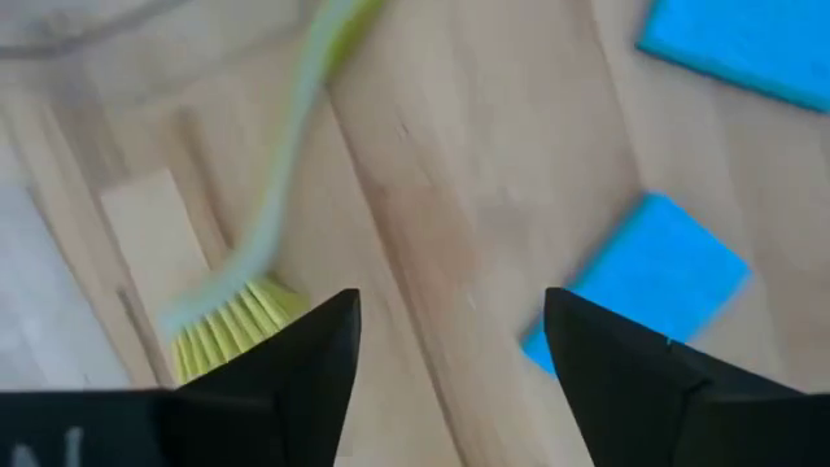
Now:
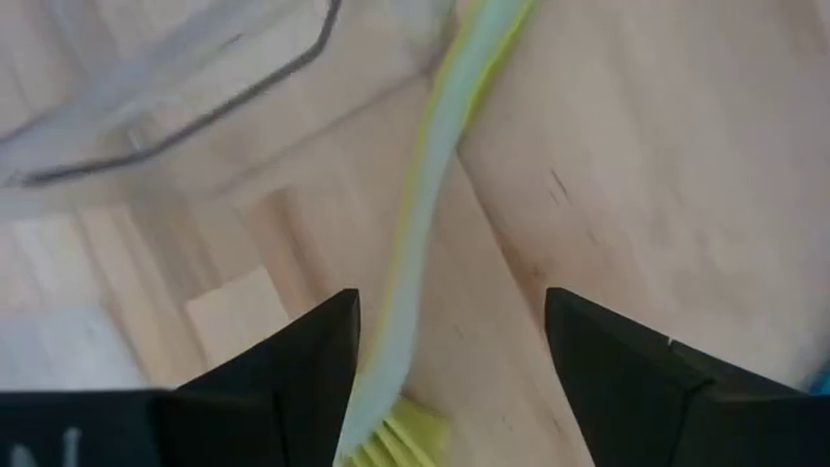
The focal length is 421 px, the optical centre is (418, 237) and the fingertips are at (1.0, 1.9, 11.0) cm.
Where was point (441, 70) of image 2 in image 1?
[313, 21]
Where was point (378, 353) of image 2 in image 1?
[249, 240]
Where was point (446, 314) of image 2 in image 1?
[309, 218]
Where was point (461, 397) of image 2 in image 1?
[314, 279]
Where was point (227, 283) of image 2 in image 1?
[137, 181]
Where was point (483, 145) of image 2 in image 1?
[348, 94]
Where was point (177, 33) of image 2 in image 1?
out of view
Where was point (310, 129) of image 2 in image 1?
[208, 57]
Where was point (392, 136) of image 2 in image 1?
[275, 75]
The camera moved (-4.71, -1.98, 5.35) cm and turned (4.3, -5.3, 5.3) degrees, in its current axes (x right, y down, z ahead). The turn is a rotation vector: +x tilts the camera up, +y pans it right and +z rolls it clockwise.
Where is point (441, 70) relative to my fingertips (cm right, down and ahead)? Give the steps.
In image 1: (313, 21)
Lens distortion: small
With the camera's turn undone = (313, 21) rotated by (-4.3, 5.3, -5.3) degrees = (339, 71)
Shift in x = 339 − 441 = -102 px
Pixels from centre = 339 − 418 = -79 px
Depth = (focal length × move right − pixels from centre × move ahead) / shift = (421 × (-4.71) − (-79) × 5.35) / (-102) = (-1982.91 − (-422.65)) / (-102) = -1560.26 / (-102) = 15.3 cm
Right of the camera = (x − centre x) × depth / focal length = (441 − 418) × 15.3 / 421 = 0.8 cm
Down from the camera = (y − centre y) × depth / focal length = (70 − 237) × 15.3 / 421 = -6.1 cm
From the fingertips = (right, down, depth) − fingertips = (0.8, -6.1, 15.3) − (1.0, 1.9, 11.0) = (-0.2, -8.0, 4.3) cm
Between the fingers? no
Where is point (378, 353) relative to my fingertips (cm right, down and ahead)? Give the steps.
In image 1: (249, 240)
Lens distortion: small
With the camera's turn undone = (249, 240) rotated by (-4.3, 5.3, -5.3) degrees = (294, 284)
Shift in x = 294 − 378 = -84 px
Pixels from centre = 294 − 418 = -124 px
Depth = (focal length × move right − pixels from centre × move ahead) / shift = (421 × (-4.71) − (-124) × 5.35) / (-84) = (-1982.91 − (-663.4)) / (-84) = -1319.51 / (-84) = 15.7 cm
Right of the camera = (x − centre x) × depth / focal length = (378 − 418) × 15.7 / 421 = -1.5 cm
Down from the camera = (y − centre y) × depth / focal length = (353 − 237) × 15.7 / 421 = 4.3 cm
From the fingertips = (right, down, depth) − fingertips = (-1.5, 4.3, 15.7) − (1.0, 1.9, 11.0) = (-2.5, 2.4, 4.7) cm
Between the fingers? no
